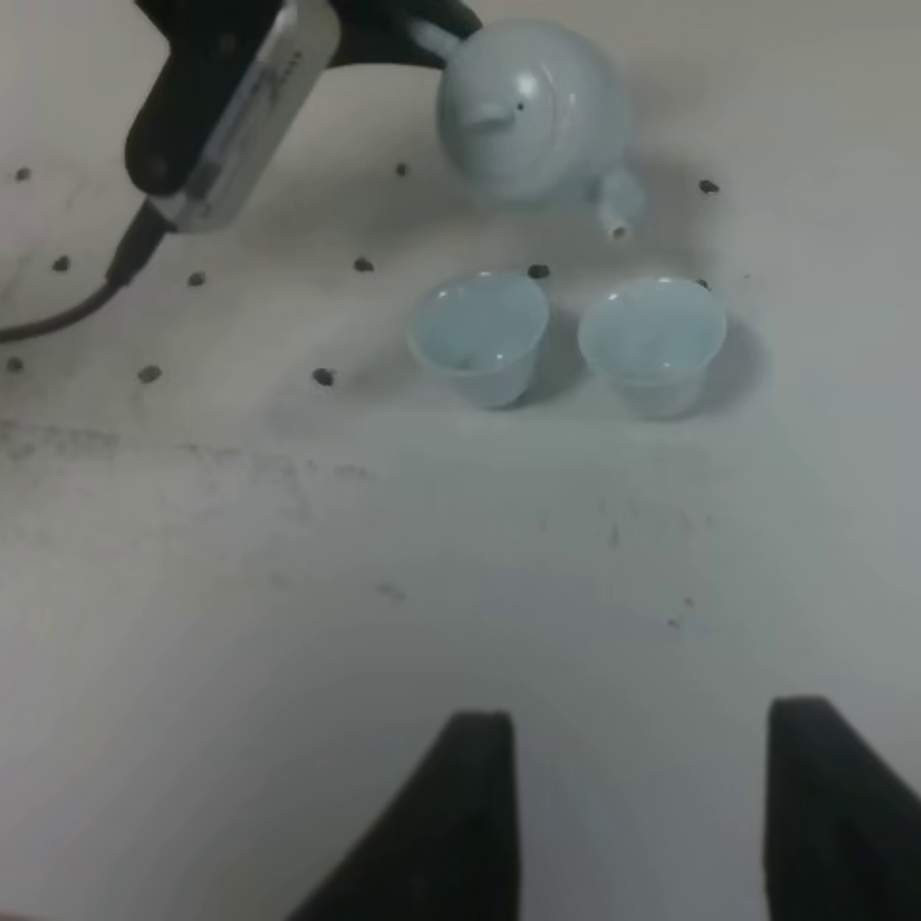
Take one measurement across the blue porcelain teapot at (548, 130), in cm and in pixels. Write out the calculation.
Physical size ≈ 7.4 cm
Opposite edges: (440, 130), (632, 130)
Size in pixels = 632 - 440 = 192 px
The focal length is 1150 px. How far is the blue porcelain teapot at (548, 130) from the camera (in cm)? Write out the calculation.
Depth = focal length * physical size / size in pixels = 1150 * 7.4 / 192 = 44.3 cm
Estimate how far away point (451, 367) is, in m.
0.48
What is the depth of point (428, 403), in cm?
49.8
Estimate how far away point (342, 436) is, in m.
0.49
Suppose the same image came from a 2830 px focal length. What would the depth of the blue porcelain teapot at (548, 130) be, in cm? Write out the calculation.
Depth = focal length * physical size / size in pixels = 2830 * 7.4 / 192 = 109.1 cm
